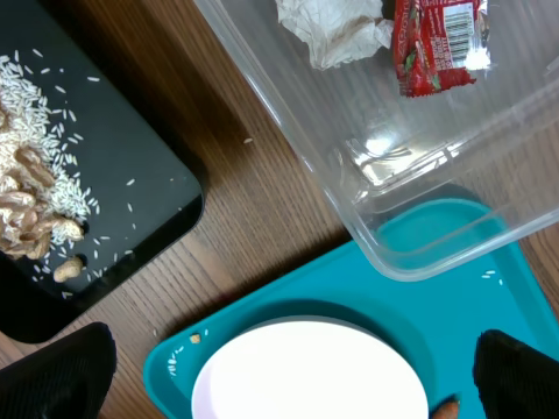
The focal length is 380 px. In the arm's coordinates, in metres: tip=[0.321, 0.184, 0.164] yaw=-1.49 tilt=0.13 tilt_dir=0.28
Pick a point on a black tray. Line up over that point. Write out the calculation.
Black tray: pixel (29, 307)
Going straight down, the gripper lands at: (301, 177)
Offset right in the picture ≈ -0.202 m
Offset up in the picture ≈ -0.099 m
Picture right, in the arm's axes = (cos(yaw), sin(yaw)) = (cos(-1.49), sin(-1.49)) = (0.081, -0.997)
Picture up, in the arm's axes = (-sin(yaw), cos(yaw)) = (0.997, 0.081)
Move = offset right × picture right + offset up × picture up = -0.202 × (0.081, -0.997) + (-0.099) × (0.997, 0.081) = (-0.115, 0.193) m
Target = tip + move = (0.321, 0.184) + (-0.115, 0.193) = (0.206, 0.377) m
Length of the move = √((-0.115)² + 0.193²) = 0.225 m
Already lined up (within 0.02 m)? 0.225 ≥ 0.02, so no
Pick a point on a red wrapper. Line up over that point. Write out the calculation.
Red wrapper: pixel (438, 36)
Going straight down, the gripper lands at: (301, 177)
Offset right in the picture ≈ 0.072 m
Offset up in the picture ≈ 0.085 m
Picture right, in the arm's axes = (cos(yaw), sin(yaw)) = (cos(-1.49), sin(-1.49)) = (0.081, -0.997)
Picture up, in the arm's axes = (-sin(yaw), cos(yaw)) = (0.997, 0.081)
Move = offset right × picture right + offset up × picture up = 0.072 × (0.081, -0.997) + 0.085 × (0.997, 0.081) = (0.091, -0.065) m
Target = tip + move = (0.321, 0.184) + (0.091, -0.065) = (0.412, 0.119) m
Length of the move = √(0.091² + (-0.065)²) = 0.112 m
Already lined up (within 0.02 m)? 0.112 ≥ 0.02, so no
